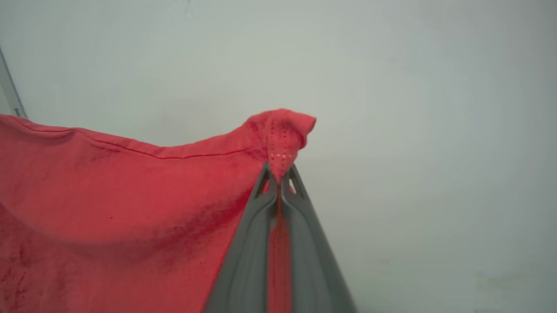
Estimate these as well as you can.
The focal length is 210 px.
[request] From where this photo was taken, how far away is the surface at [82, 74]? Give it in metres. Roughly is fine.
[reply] 0.55m
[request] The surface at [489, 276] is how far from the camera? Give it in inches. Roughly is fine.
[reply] 14in
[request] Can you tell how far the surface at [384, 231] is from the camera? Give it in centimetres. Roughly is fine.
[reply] 40cm
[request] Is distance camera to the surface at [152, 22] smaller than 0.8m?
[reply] yes
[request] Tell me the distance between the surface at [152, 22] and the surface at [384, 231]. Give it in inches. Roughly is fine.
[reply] 26in
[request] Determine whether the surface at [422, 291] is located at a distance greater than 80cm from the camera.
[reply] no
